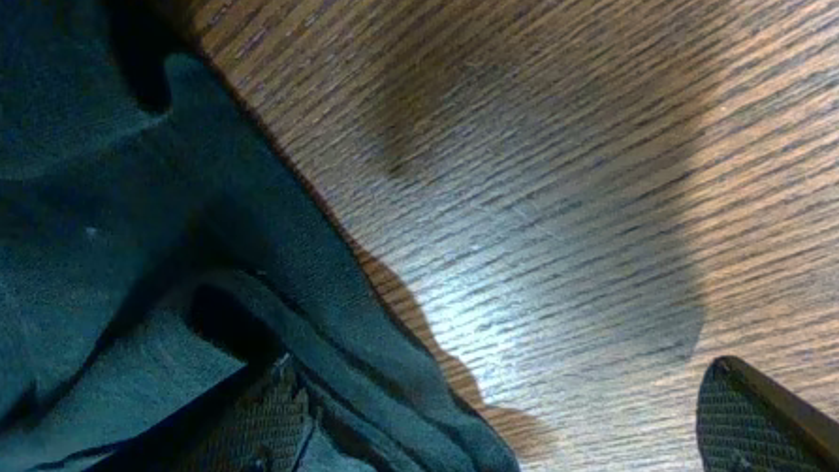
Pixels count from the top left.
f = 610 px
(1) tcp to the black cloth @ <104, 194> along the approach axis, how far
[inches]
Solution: Around 1.2 in forward.
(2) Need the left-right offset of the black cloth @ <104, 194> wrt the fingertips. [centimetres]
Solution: 7.5 cm left, approximately.
